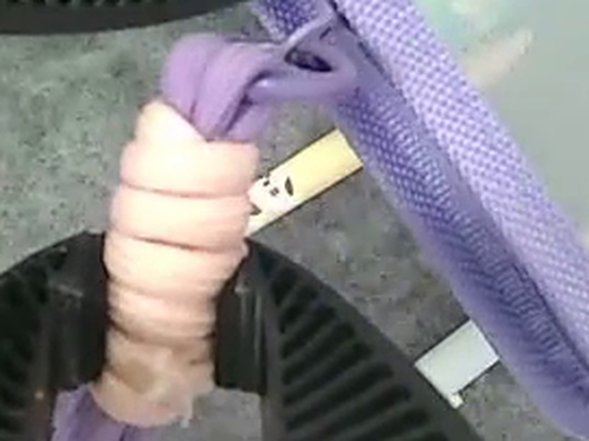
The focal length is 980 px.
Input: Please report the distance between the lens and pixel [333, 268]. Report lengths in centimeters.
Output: Pixel [333, 268] sits about 25.2 cm away.
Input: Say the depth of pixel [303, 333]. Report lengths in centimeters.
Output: Maybe 11.4 cm.
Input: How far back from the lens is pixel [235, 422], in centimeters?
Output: Roughly 25.8 cm.
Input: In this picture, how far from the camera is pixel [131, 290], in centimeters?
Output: Close to 12.2 cm.
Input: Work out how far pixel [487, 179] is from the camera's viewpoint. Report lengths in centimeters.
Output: Roughly 14.9 cm.
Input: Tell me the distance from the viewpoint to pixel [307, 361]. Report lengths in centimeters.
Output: Roughly 10.9 cm.
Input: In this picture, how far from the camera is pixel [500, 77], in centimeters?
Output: Around 24.1 cm.
